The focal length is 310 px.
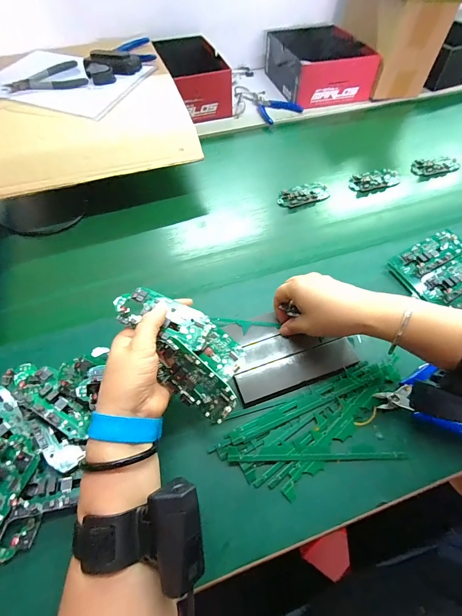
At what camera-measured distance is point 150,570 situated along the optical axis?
0.24 metres

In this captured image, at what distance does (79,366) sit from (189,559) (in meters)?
0.21

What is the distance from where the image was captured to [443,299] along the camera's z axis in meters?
0.42

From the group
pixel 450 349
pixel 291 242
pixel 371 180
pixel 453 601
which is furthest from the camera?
pixel 371 180

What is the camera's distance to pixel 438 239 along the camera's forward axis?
46.2 cm

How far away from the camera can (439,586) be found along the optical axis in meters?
0.34

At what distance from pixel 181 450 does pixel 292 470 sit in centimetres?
11.7

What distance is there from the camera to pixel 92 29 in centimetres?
78.0

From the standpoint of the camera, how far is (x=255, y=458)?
0.32 meters

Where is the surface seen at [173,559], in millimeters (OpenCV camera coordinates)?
(-41, 180, 224)

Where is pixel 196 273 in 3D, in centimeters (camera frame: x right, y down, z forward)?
(-5.3, -5.2, 47.3)

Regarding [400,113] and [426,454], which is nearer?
[426,454]

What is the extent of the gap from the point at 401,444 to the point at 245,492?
175 millimetres

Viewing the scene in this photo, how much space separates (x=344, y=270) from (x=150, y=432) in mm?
348

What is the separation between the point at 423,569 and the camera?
35.9 cm

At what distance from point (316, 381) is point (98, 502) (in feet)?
0.81

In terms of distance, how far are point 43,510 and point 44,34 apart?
3.237 feet

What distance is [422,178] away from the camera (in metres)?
0.61

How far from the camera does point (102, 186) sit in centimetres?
57.4

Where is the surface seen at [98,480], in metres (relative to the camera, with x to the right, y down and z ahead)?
(-0.105, 0.137, 0.248)

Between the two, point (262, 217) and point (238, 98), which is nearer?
point (262, 217)

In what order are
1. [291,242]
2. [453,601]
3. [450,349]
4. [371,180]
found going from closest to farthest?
[450,349], [453,601], [291,242], [371,180]

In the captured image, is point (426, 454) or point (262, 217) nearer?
point (426, 454)
